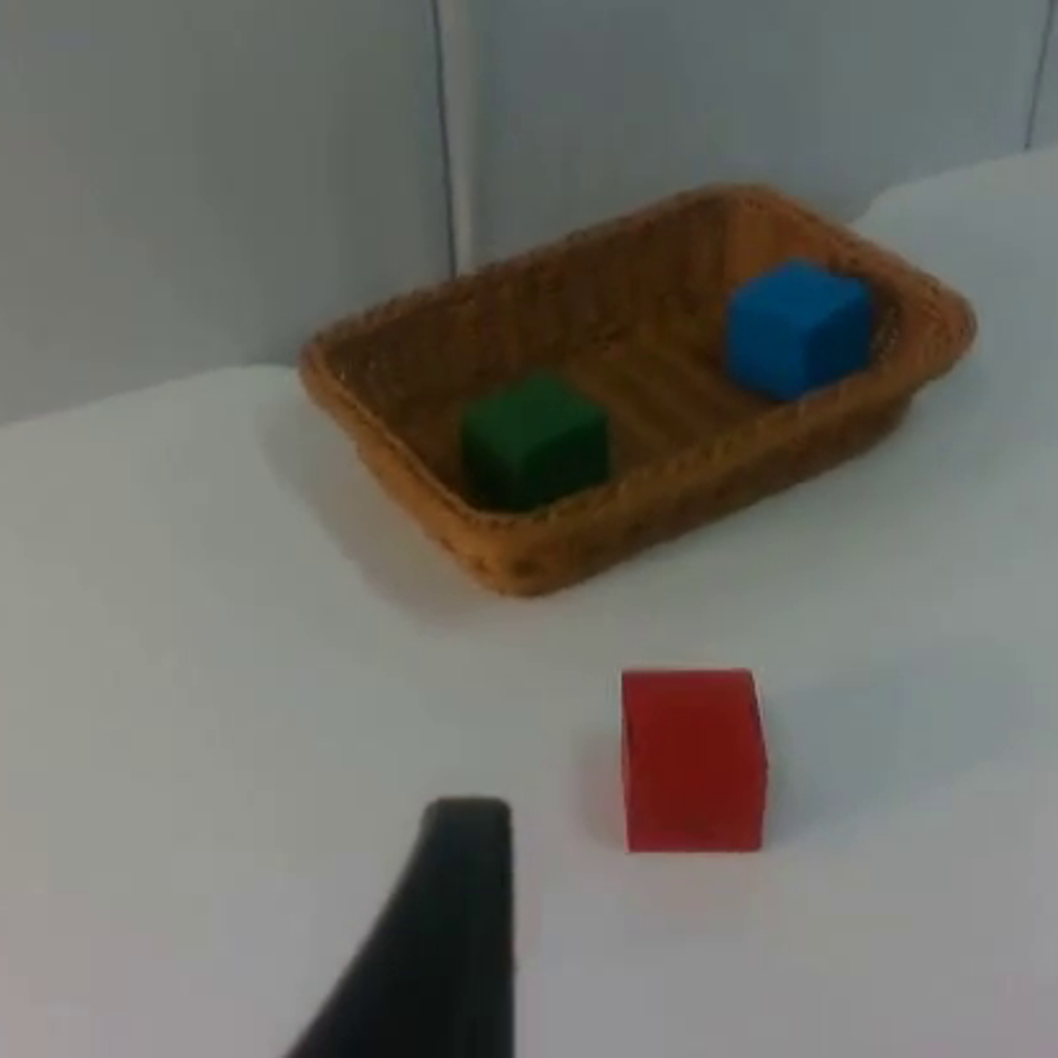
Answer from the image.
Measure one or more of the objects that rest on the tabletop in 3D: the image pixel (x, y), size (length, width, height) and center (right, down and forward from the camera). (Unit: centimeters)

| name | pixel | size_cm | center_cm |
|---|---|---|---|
| red cube | [694, 758] | [5.0, 4.3, 5.0] | [5.9, 9.0, 59.2] |

